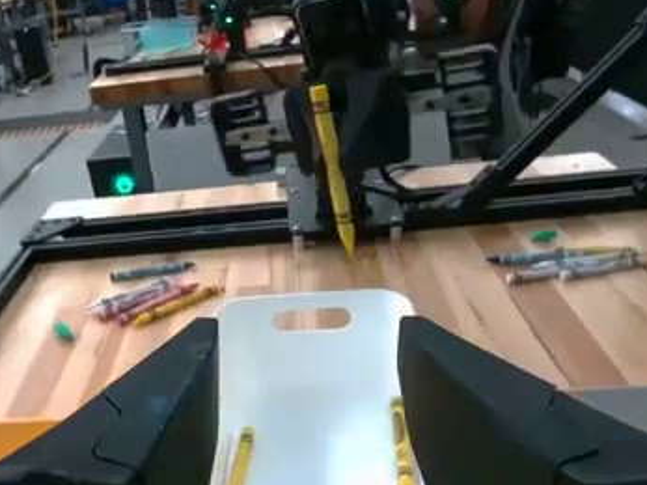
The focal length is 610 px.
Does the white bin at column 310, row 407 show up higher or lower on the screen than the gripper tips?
Lower.
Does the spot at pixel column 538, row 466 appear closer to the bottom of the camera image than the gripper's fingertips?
Yes.
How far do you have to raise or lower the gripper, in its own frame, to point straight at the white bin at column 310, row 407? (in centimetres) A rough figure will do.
21 centimetres down.
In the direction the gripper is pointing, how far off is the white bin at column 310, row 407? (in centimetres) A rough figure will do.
28 centimetres forward.
